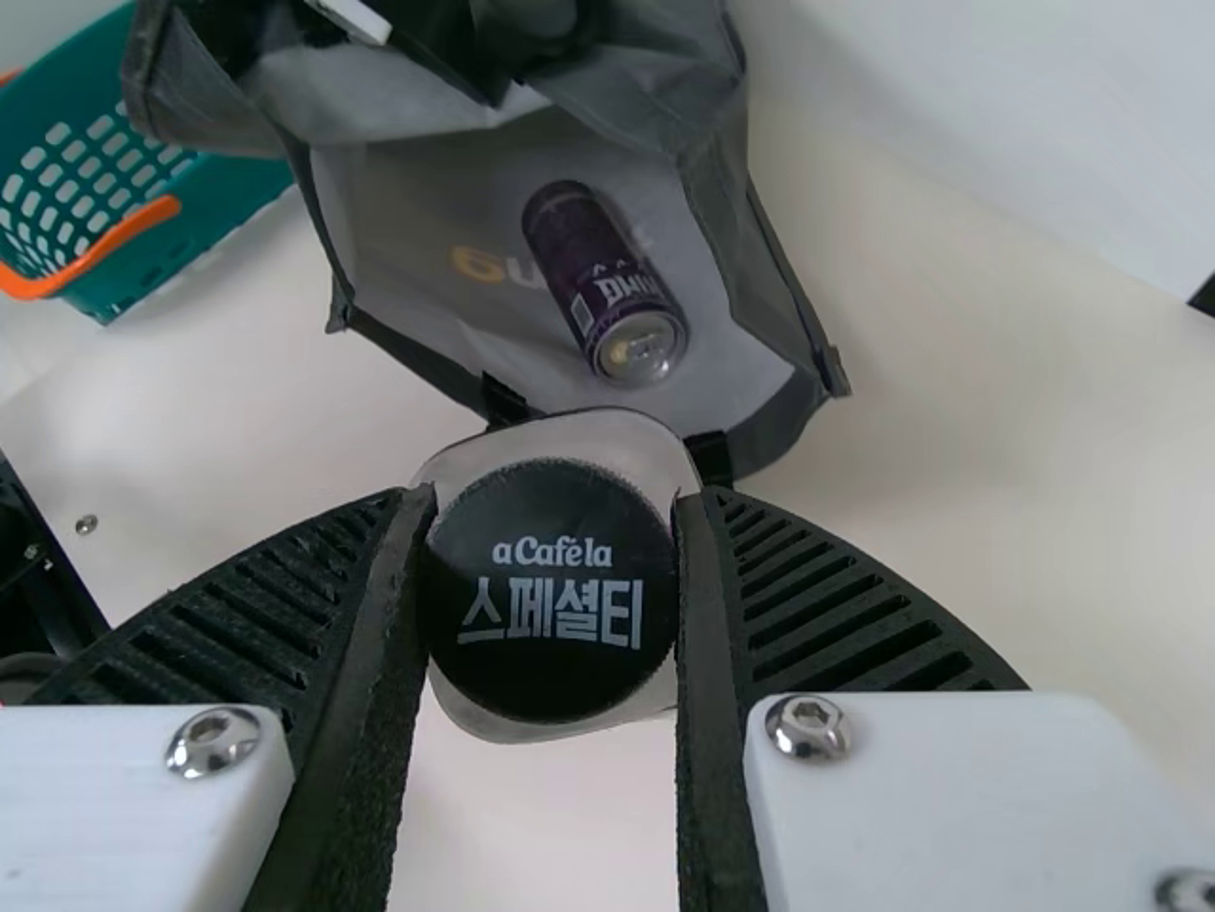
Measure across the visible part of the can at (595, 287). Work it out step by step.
True size: about 5.7 cm
Edges: (560, 311), (641, 257)
Size in pixels = sqrt((641 - 560)^2 + (311 - 257)^2) = 97 px
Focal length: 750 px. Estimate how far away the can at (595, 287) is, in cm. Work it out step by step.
Depth = focal length * true size / size in pixels = 750 * 5.7 / 97 = 44.1 cm
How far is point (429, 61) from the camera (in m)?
0.295
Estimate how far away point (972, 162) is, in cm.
49.3
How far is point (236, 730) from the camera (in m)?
0.063
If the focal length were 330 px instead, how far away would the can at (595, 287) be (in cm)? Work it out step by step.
Depth = focal length * true size / size in pixels = 330 * 5.7 / 97 = 19.4 cm
